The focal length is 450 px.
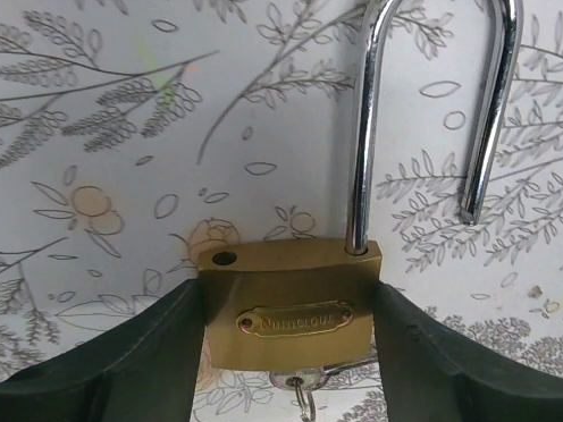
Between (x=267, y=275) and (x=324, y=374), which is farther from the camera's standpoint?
(x=324, y=374)

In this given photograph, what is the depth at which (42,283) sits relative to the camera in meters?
0.143

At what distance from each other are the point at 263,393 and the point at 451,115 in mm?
129

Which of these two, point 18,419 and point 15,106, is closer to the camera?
point 18,419

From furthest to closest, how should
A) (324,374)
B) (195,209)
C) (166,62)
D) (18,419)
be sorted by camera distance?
(324,374), (195,209), (166,62), (18,419)

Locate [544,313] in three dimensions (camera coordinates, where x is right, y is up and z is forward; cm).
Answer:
(10.9, -4.2, 17.8)

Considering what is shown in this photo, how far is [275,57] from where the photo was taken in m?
0.118

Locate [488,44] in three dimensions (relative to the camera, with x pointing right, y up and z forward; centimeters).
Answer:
(5.7, 4.5, 12.2)

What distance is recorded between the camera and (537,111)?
13.3 cm

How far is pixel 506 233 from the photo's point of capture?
155 mm

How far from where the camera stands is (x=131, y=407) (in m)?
0.079

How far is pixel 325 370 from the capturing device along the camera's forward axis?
178 mm

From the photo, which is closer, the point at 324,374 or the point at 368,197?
the point at 368,197

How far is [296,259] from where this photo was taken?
134 millimetres

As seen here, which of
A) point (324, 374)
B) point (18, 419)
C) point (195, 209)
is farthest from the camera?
point (324, 374)

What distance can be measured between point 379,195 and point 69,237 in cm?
9.7

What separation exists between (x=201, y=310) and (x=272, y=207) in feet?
0.127

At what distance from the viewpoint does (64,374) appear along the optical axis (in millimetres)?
71

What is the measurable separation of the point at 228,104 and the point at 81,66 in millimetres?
37

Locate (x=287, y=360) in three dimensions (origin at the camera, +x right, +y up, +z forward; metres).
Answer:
(0.002, -0.050, 0.146)

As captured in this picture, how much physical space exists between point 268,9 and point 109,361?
0.088 m

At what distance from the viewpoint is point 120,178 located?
0.129 meters

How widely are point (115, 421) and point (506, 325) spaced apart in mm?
162
